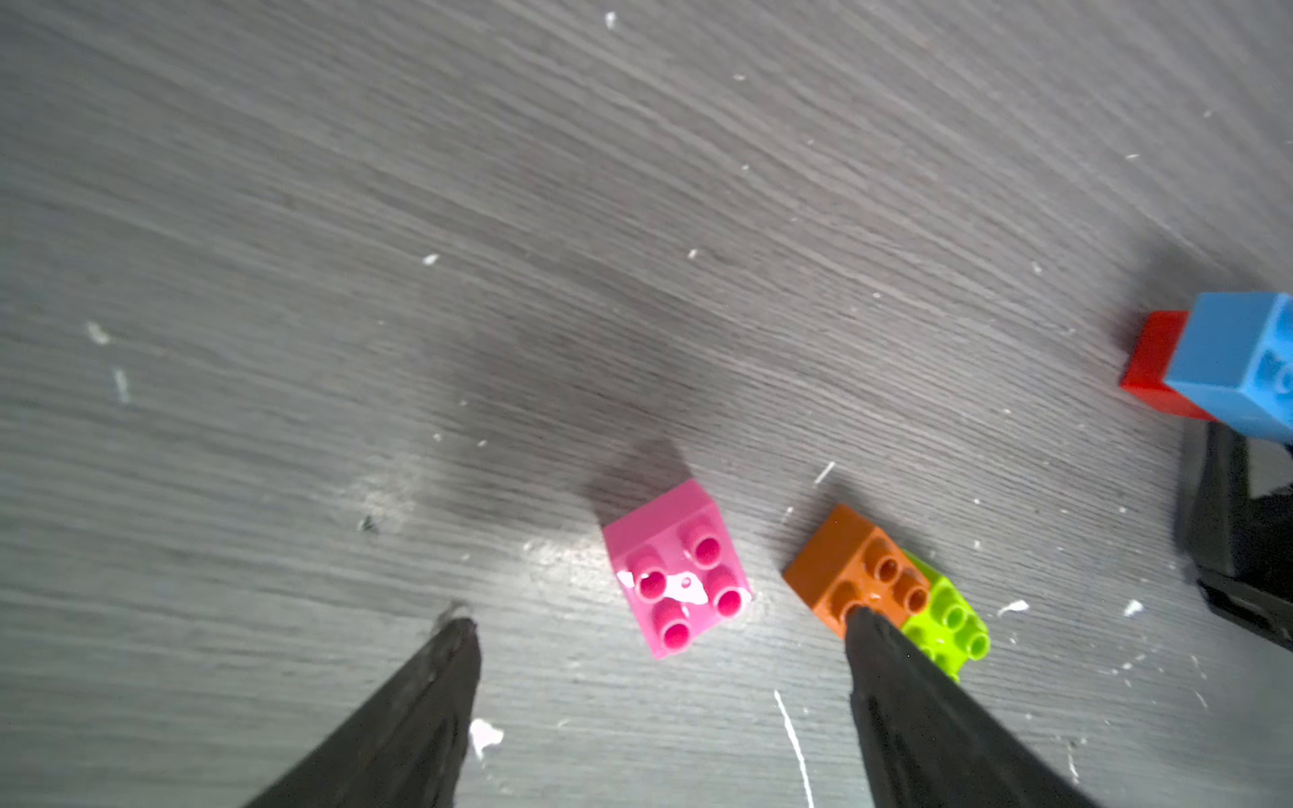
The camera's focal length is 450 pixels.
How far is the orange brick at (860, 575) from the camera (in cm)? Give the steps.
Physical span ~ 3.0 cm
Edges: (819, 618), (893, 543)
Apparent span = sqrt((893 - 819)**2 + (618 - 543)**2) = 105 px
Distance = focal length * physical span / apparent span = 450 * 3.0 / 105 = 12.9 cm
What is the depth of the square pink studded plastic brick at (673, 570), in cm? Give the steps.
Physical span ~ 3.0 cm
Edges: (625, 594), (731, 543)
Apparent span = sqrt((731 - 625)**2 + (594 - 543)**2) = 118 px
Distance = focal length * physical span / apparent span = 450 * 3.0 / 118 = 11.4 cm
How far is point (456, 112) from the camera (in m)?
0.108
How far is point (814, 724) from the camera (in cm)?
16.2
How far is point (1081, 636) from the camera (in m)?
0.196
